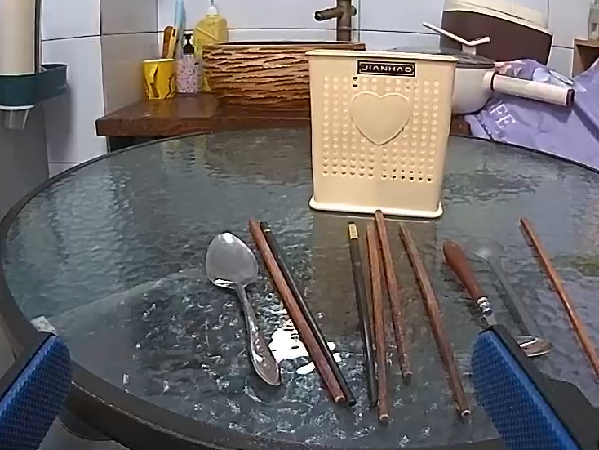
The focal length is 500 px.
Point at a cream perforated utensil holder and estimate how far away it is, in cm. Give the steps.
Location: (379, 109)
Opposite edges: (370, 212), (382, 52)
Size in the image = sqrt((382 - 370)^2 + (212 - 52)^2) = 160 px
Real size: about 15.5 cm
Distance from the camera = focal length * real size / size in the image = 500 * 15.5 / 160 = 48.4 cm
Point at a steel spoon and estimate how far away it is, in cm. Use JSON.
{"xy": [230, 264], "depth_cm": 35.9}
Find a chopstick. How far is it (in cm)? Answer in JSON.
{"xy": [588, 348], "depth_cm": 25.0}
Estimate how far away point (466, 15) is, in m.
1.122
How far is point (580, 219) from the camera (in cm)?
46.5
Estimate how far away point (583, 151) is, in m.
0.838
